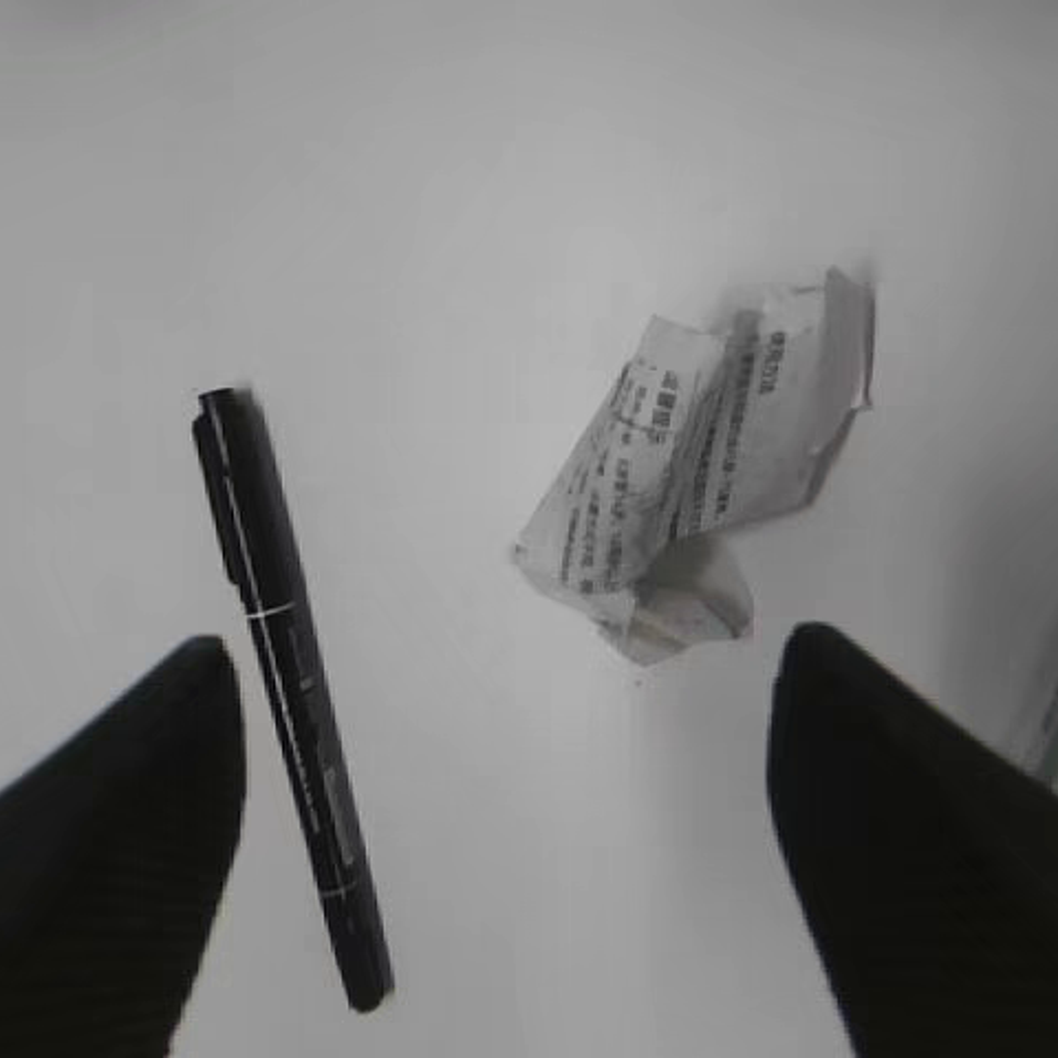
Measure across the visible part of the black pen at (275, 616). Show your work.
Physical size ≈ 13.6 cm
Opposite edges: (218, 391), (376, 1006)
Apparent size = √((376 − 218)² + (1006 − 391)²) = 635 px
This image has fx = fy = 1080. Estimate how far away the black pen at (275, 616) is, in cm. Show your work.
Distance from the camera = focal length × physical size / apparent size = 1080 × 13.6 / 635 = 23.1 cm
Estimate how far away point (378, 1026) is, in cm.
24.2
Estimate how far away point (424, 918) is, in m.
0.236
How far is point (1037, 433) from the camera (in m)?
0.193
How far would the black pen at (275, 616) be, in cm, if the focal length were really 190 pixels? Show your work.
Distance from the camera = focal length × physical size / apparent size = 190 × 13.6 / 635 = 4.1 cm
